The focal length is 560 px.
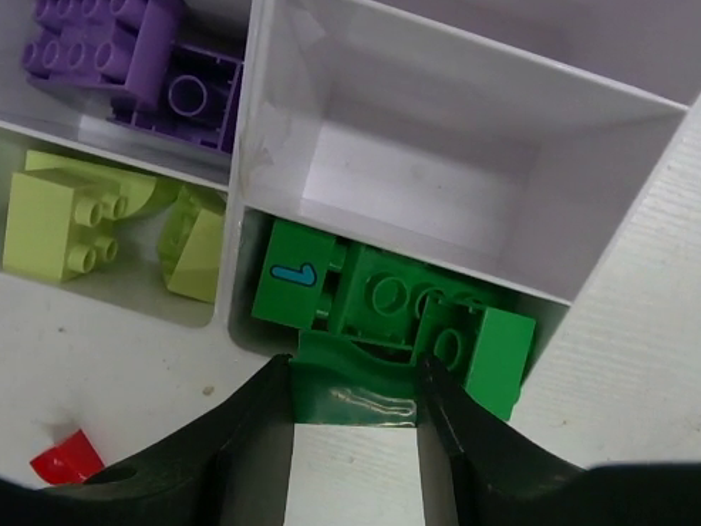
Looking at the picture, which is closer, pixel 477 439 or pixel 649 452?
pixel 477 439

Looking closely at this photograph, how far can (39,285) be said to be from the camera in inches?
6.99

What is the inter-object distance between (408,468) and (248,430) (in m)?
0.178

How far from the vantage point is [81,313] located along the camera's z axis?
0.251 metres

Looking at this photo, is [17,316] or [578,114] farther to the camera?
[17,316]

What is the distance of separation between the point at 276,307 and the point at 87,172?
3.53 inches

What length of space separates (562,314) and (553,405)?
11.1cm

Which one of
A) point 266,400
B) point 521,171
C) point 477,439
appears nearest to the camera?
point 477,439

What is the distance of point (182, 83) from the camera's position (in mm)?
192

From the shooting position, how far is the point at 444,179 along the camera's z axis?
0.231 meters

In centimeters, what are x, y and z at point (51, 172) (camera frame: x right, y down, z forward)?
(-9.8, -3.0, 19.0)

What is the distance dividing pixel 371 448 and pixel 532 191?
0.133 metres

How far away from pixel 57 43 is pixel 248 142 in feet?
0.284

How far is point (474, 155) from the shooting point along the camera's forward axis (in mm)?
229

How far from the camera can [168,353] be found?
25.1 cm

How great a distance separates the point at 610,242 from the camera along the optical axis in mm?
136

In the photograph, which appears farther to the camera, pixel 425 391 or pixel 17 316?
pixel 17 316

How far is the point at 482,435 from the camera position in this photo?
8.7cm

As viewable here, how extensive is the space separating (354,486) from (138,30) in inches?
7.93

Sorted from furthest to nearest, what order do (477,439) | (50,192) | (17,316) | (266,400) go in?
(17,316) > (50,192) > (266,400) > (477,439)

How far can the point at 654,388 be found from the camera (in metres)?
0.240

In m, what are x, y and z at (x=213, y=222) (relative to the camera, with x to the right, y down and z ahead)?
(-0.047, -0.014, 0.196)

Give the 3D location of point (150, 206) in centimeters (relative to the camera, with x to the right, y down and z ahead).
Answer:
(-7.4, -2.1, 21.3)
